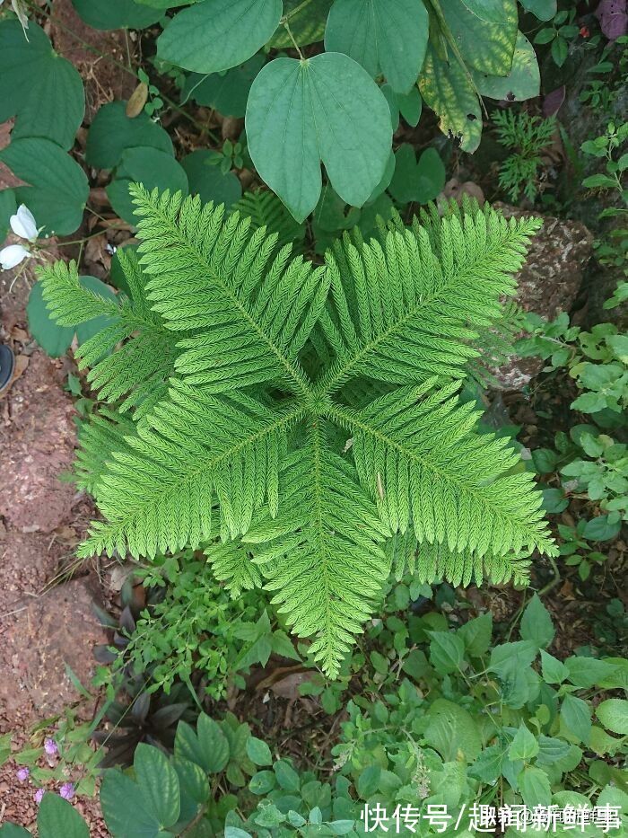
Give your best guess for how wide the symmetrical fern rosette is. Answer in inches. Probably around 17.7 in.
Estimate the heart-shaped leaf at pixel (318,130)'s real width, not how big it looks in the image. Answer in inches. About 4.7 in, judging by the image.
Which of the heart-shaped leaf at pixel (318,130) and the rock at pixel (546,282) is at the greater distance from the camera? That would be the rock.
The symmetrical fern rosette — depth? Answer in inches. Depth: 26.5 in.
